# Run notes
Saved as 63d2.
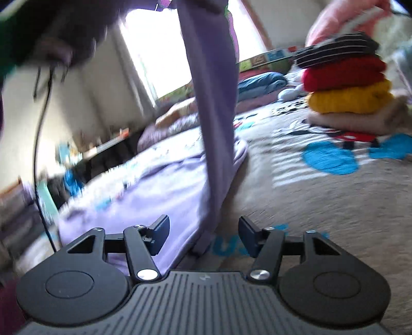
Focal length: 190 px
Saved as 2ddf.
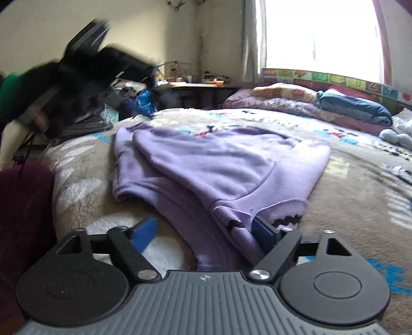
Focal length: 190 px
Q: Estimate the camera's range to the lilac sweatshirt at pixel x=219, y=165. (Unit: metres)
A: It's roughly 0.24 m from the lens.
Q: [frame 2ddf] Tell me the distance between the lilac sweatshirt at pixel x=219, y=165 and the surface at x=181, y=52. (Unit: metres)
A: About 2.40 m.
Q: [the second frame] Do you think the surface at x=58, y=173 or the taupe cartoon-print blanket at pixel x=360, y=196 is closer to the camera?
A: The taupe cartoon-print blanket at pixel x=360, y=196 is nearer.
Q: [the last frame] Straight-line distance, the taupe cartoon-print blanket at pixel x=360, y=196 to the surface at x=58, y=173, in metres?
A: Just about 0.52 m.
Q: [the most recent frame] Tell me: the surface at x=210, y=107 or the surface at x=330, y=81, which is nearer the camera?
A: That's the surface at x=330, y=81.
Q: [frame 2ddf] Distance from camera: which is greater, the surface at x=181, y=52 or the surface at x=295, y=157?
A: The more distant is the surface at x=181, y=52.
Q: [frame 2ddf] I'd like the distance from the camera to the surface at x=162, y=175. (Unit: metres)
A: Estimated at 0.23 m.
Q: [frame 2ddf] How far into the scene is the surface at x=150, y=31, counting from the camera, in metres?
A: It's about 1.71 m away.
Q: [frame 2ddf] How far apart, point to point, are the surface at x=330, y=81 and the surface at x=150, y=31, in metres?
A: About 1.96 m.
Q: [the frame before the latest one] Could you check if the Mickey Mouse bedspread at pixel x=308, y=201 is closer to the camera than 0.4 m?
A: Yes
